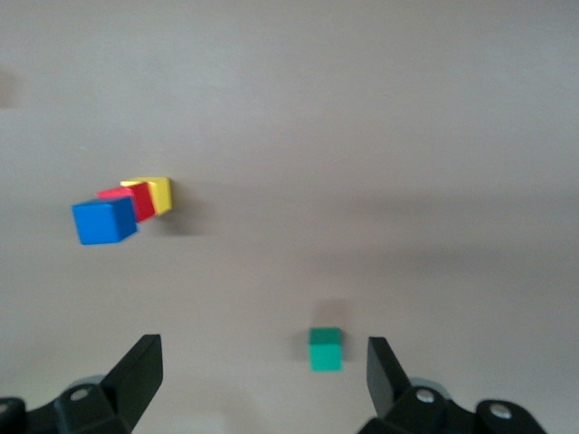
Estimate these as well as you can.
Q1. Compute the lateral displacement of the small matte blue cube at [105, 221] from the center of the fingertips.
a: 205 mm left
b: 205 mm right
A1. a

Q2. What is the two-direction offset between the gripper axis and the bright-yellow cube at [159, 185]?
a: 180 mm left / 67 mm up
b: 180 mm right / 67 mm down
c: 180 mm right / 67 mm up
d: 180 mm left / 67 mm down
A2. a

Q3. How far is the deep red cube at [137, 192] displaced sideways from the gripper fingers?
a: 192 mm right
b: 192 mm left
A3. b

Q4. How far ahead along the tool axis is the bright-yellow cube at [159, 185] from the TCP?
a: 1692 mm
b: 363 mm
c: 783 mm
A4. b

